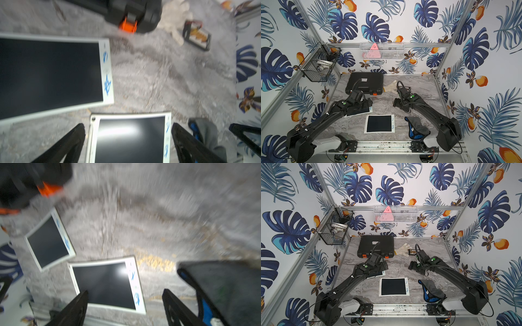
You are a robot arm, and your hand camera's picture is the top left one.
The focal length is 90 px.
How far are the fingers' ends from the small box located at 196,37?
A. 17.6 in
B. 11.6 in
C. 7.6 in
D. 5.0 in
A
